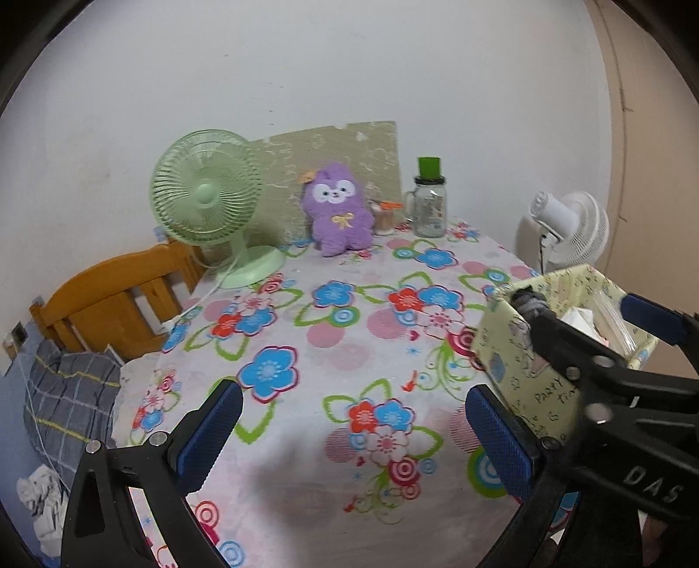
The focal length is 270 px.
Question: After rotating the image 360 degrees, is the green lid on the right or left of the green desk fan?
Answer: Right

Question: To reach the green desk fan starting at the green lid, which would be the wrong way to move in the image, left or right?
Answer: Right

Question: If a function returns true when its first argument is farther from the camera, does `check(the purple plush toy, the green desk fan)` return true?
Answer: Yes

